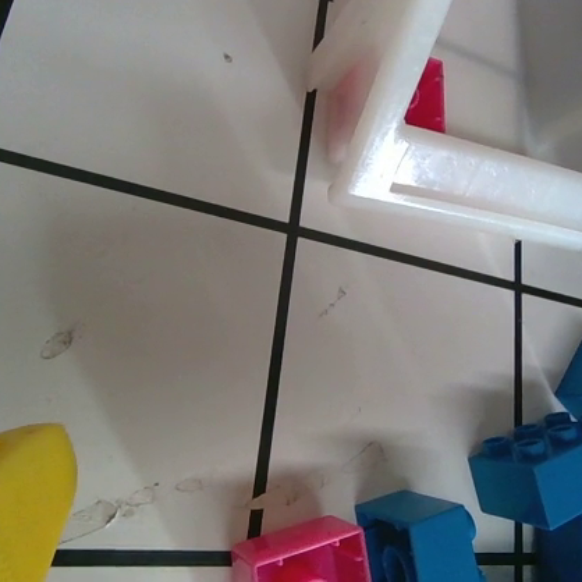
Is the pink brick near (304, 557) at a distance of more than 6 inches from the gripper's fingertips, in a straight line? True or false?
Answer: False
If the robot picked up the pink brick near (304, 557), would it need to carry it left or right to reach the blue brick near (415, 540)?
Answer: Right
